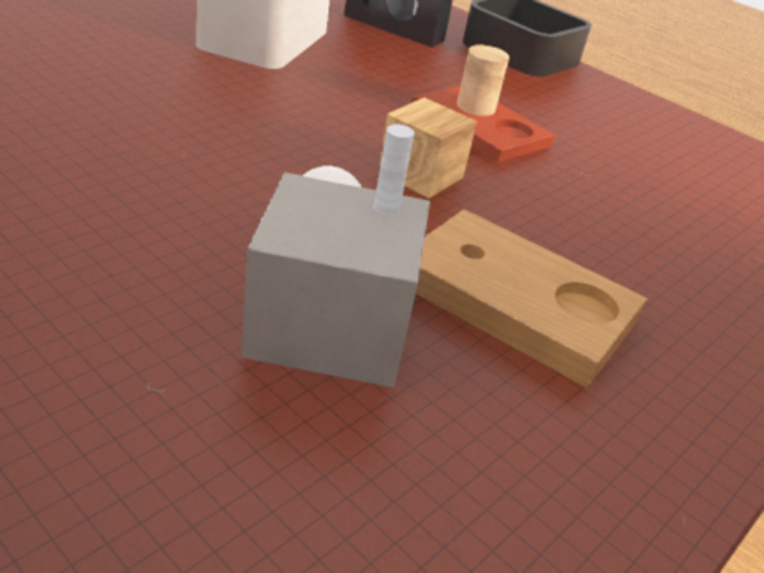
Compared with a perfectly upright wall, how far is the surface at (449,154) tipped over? 0 degrees
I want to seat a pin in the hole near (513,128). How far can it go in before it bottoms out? 0.006m
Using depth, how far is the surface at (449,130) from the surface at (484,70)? 0.101m
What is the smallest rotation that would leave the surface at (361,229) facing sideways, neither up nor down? 90 degrees
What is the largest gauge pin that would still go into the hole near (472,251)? 0.013m
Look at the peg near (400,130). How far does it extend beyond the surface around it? 0.037m
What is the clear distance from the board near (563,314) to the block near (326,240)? 0.007m
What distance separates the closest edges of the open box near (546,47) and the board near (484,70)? 0.085m
